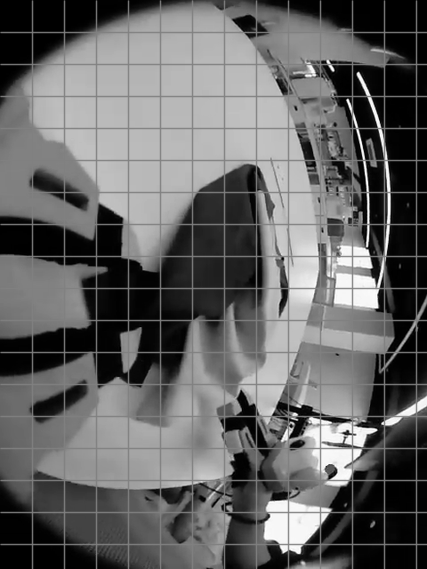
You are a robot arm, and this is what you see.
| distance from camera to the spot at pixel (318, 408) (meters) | 3.5 |
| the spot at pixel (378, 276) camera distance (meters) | 4.5 |
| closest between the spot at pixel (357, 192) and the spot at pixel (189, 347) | spot at pixel (189, 347) |
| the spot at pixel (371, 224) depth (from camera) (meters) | 4.7 |
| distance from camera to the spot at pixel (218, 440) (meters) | 0.3 |
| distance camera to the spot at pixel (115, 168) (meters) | 0.1 |
